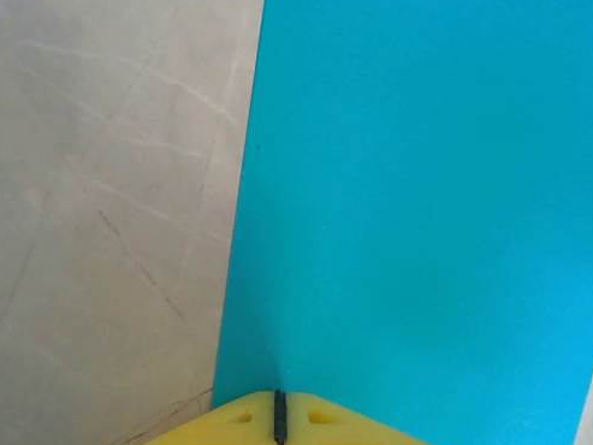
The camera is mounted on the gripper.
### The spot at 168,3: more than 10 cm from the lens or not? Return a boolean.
False

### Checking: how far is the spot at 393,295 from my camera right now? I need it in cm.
Approximately 10.2 cm.

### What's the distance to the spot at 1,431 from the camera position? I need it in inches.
2.5 in or so.

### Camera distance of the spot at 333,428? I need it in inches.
Looks like 2.9 in.

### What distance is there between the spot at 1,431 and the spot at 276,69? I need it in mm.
Around 68 mm, point to point.

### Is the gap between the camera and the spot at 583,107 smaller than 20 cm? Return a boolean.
True

